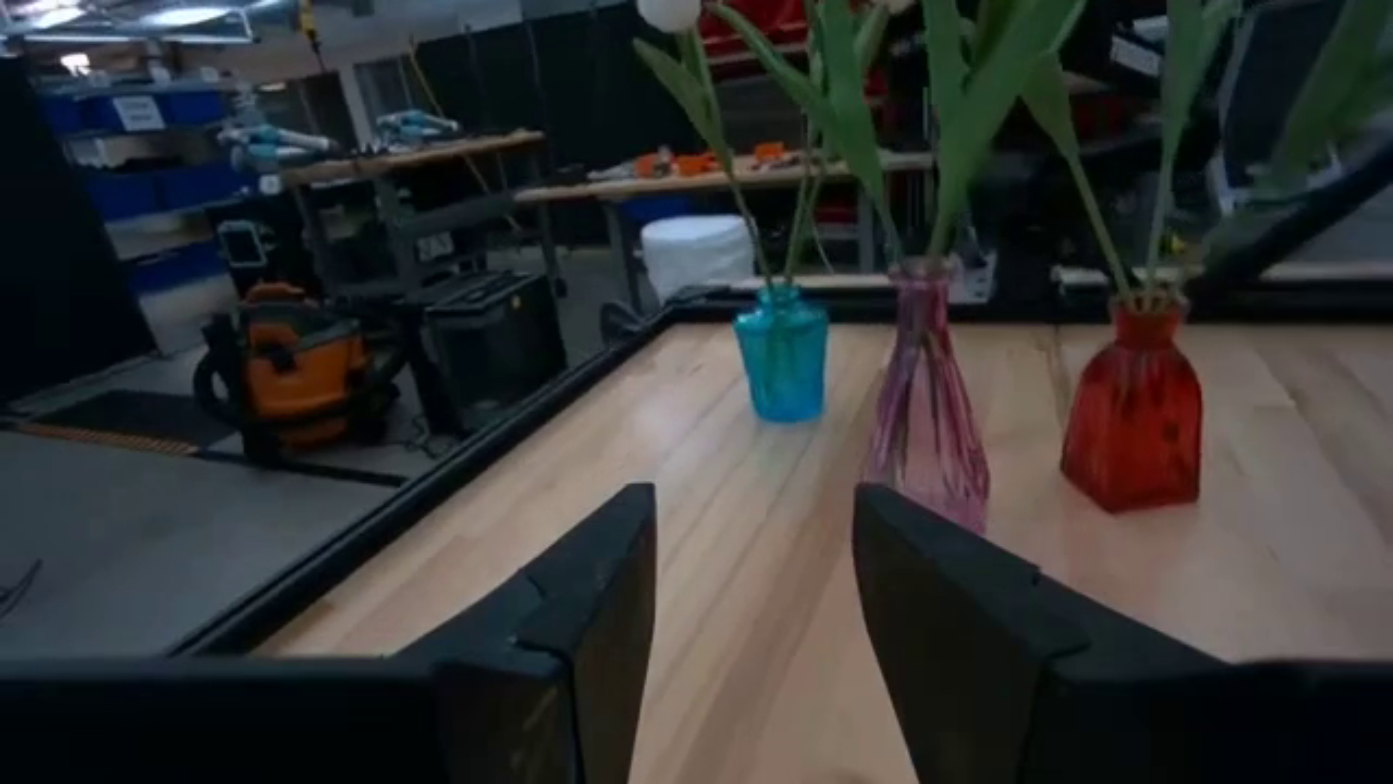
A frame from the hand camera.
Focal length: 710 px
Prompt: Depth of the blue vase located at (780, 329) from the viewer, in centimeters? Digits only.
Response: 51.2

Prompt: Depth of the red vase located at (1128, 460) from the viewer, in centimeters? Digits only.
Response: 36.4

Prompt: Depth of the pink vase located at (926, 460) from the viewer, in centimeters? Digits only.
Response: 36.5

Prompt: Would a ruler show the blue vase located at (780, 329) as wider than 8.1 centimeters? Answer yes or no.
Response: no

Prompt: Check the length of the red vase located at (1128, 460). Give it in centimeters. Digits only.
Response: 10.3

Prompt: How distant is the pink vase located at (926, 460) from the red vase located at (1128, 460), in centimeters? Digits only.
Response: 10.5

